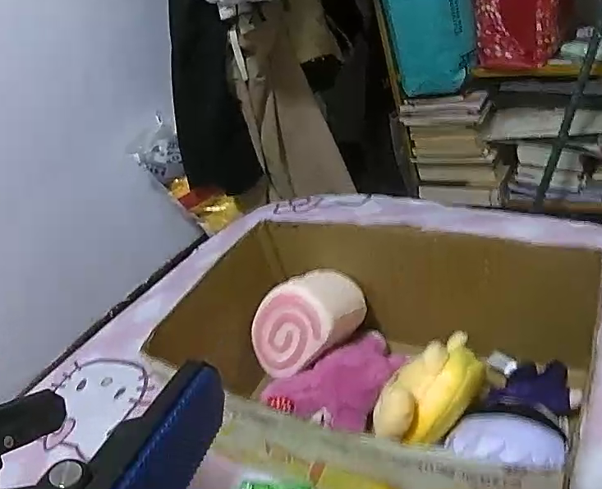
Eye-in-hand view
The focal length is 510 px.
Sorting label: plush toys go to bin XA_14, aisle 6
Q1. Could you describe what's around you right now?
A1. I'm looking at an open cardboard box with several soft toys inside, resting on a pink patterned cover. Behind it, clothes hang near a pale wall, and shelves on the right hold stacks of books or papers and some bags.

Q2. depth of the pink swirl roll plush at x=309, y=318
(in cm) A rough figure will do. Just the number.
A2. 33

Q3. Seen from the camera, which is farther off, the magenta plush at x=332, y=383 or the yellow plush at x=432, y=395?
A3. magenta plush

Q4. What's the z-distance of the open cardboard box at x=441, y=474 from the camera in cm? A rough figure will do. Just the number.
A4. 19

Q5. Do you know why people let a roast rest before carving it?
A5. Resting helps the meat hold on to its juices, so less runs out when it's carved.

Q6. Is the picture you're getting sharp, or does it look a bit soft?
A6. It looks a bit soft and grainy, though the main objects are still easy to make out.

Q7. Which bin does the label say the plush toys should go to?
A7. Bin XA_14.

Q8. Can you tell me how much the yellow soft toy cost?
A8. I can't tell what it cost, because nothing I can see shows its price.

